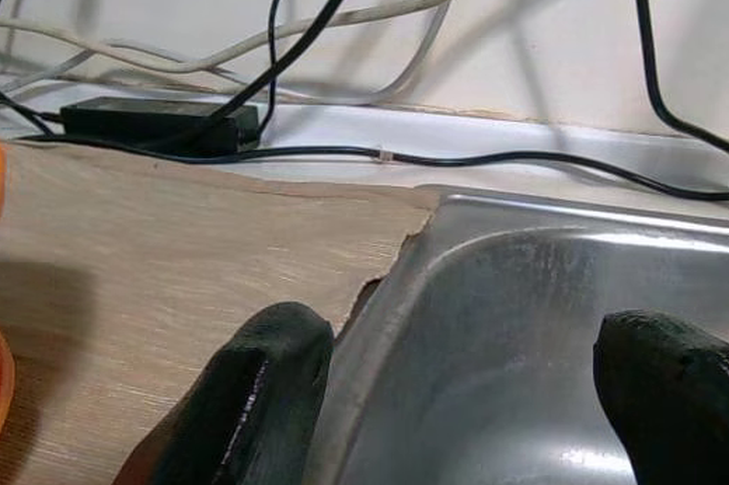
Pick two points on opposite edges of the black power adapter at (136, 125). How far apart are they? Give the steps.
Physical size ≈ 14.4 cm
Endpoints: (61, 121), (256, 132)
Size in the image = √((256 - 61)² + (132 - 121)²) = 195 px
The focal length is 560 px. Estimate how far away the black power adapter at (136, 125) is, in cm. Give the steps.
Distance = focal length · physical size / size in the image = 560 · 14.4 / 195 = 41.4 cm
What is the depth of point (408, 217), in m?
0.295
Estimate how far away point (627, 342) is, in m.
0.093
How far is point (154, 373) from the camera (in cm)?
17.4
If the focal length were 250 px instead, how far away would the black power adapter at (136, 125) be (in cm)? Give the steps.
Distance = focal length · physical size / size in the image = 250 · 14.4 / 195 = 18.5 cm
